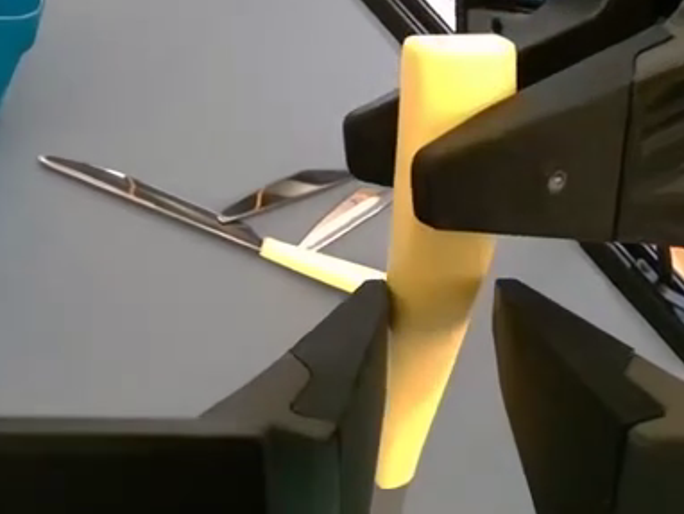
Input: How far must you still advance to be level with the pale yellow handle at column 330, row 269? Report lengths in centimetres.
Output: 17.6
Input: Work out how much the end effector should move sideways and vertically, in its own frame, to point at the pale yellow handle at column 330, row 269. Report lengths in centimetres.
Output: left 3.9, then down 8.2
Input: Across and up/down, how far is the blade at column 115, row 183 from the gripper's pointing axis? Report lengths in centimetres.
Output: left 14.0, then down 3.1
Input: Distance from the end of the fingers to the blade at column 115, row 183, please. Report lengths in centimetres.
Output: 21.9
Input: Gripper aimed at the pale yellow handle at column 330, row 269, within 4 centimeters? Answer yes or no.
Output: No
